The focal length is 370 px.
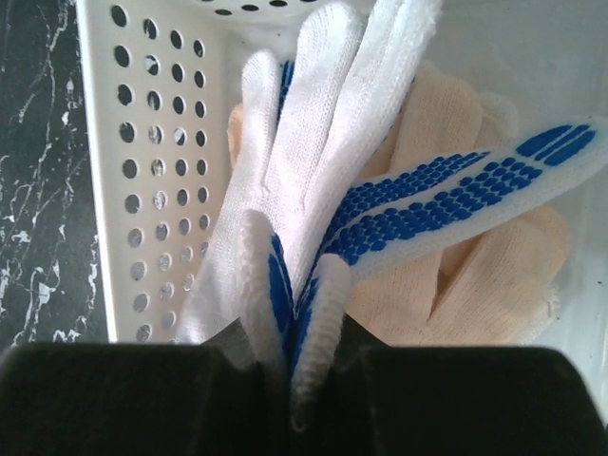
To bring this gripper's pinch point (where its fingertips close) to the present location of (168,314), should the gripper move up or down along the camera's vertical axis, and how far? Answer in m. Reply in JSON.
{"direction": "down", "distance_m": 0.021}

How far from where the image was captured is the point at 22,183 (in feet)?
0.94

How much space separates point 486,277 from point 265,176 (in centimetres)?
9.8

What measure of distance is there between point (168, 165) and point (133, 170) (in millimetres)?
19

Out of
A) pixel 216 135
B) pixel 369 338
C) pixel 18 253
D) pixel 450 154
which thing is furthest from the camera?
pixel 18 253

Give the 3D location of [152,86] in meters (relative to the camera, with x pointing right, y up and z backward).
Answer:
(-0.067, 0.064, -0.162)

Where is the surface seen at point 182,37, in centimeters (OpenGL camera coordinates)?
(-5.8, 9.2, -17.5)

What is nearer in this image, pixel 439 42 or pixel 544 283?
pixel 544 283

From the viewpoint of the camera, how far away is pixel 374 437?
0.093 ft

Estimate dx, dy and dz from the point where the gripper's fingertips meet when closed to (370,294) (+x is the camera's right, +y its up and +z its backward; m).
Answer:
(0.032, -0.008, -0.017)

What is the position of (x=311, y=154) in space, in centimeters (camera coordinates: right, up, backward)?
(0.2, 3.0, -14.2)

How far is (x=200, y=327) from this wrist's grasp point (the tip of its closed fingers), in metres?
0.06

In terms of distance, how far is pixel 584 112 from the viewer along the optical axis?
5.88 inches

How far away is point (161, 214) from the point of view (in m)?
0.17

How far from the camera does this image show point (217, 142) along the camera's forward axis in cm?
20.4

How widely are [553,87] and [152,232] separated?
0.600ft

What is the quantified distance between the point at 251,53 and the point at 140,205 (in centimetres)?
10.2

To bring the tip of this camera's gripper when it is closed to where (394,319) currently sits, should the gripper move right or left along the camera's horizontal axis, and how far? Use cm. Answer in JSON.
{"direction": "right", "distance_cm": 4.2}

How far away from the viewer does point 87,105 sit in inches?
5.51

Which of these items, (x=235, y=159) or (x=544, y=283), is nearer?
(x=544, y=283)

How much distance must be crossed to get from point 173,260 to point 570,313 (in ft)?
0.61

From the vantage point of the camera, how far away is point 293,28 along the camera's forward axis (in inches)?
7.39

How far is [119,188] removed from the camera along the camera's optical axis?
0.498 feet

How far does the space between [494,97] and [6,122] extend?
333mm

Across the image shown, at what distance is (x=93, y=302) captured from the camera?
0.28 meters

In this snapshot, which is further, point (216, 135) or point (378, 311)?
point (216, 135)

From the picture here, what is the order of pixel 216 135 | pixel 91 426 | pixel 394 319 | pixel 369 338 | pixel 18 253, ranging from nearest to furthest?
pixel 91 426 < pixel 369 338 < pixel 394 319 < pixel 216 135 < pixel 18 253
